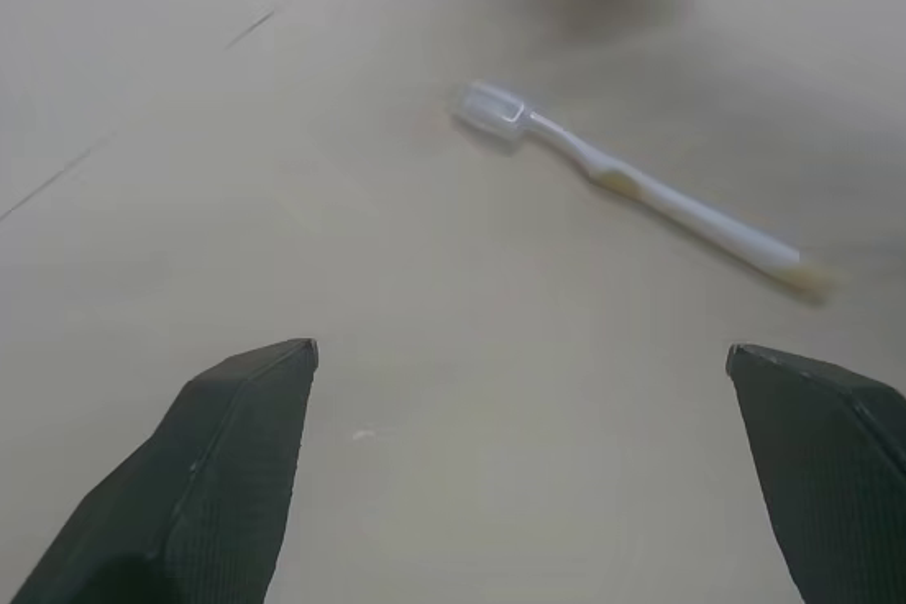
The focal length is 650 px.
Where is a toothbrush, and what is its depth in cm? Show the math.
Position in the image: (493, 110)
Edges: (459, 93), (831, 283)
Size in the image = √((831 - 459)² + (283 - 93)²) = 418 px
Real size ≈ 18.8 cm
Depth = focal length · real size / size in the image = 650 · 18.8 / 418 = 29.2 cm
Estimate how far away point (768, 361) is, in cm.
9.1
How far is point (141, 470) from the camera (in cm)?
6.2
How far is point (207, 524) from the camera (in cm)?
6.3
